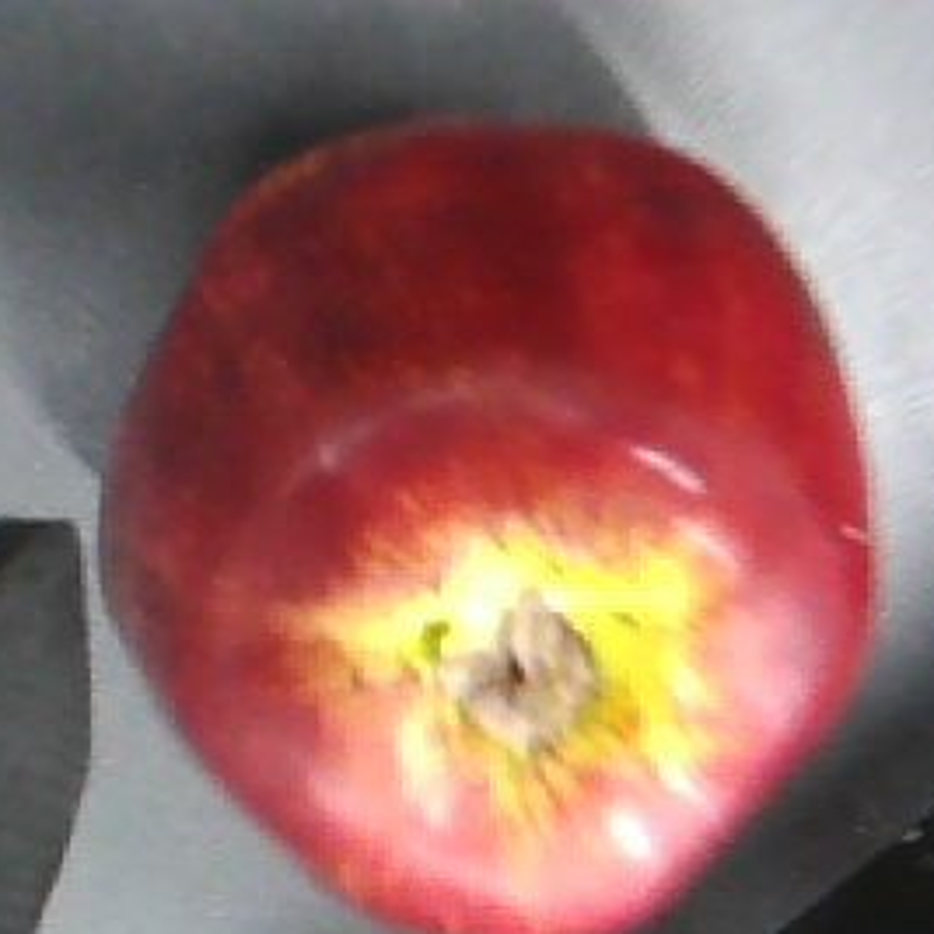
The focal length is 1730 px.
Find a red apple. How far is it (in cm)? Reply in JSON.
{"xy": [484, 547], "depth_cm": 13.8}
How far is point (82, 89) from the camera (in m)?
0.204
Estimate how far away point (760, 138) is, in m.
0.218
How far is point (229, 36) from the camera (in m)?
0.205
